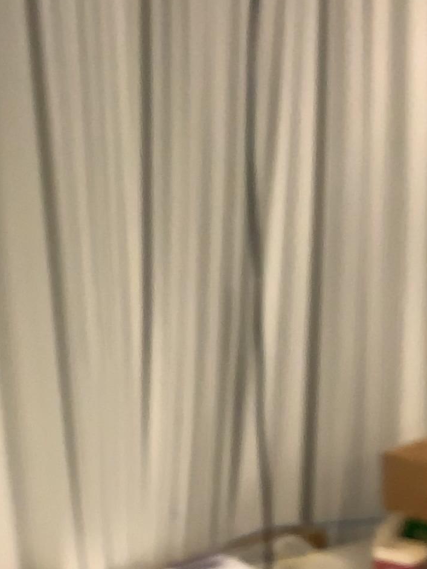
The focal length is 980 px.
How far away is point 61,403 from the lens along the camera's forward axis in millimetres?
1823

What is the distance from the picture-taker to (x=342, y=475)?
88.7 inches

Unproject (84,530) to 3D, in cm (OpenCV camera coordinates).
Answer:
(-25, 48, 188)

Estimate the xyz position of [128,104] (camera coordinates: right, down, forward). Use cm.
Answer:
(-15, -32, 182)

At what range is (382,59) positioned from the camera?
218 cm

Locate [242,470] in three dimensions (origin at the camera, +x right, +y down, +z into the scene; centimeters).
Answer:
(6, 40, 208)

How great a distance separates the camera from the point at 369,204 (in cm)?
219

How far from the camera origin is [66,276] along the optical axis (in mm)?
1789

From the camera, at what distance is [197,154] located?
1907 millimetres

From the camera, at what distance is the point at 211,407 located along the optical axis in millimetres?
1998

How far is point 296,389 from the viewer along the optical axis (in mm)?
2134

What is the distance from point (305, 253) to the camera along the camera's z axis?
82.8 inches
